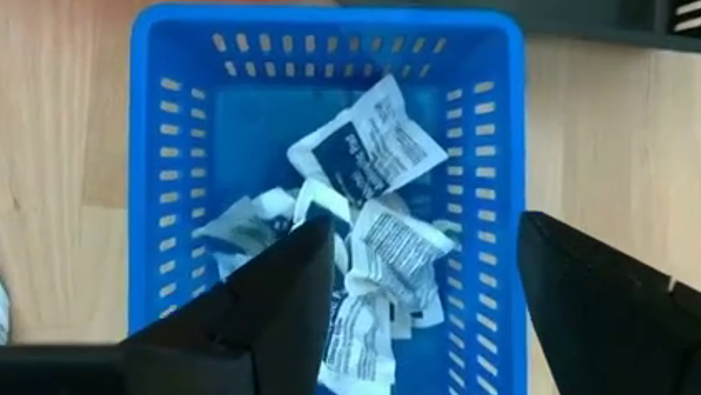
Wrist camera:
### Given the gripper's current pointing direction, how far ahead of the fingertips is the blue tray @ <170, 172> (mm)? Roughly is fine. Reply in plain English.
Roughly 57 mm.

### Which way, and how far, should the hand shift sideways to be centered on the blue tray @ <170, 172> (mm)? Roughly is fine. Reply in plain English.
About 73 mm left.

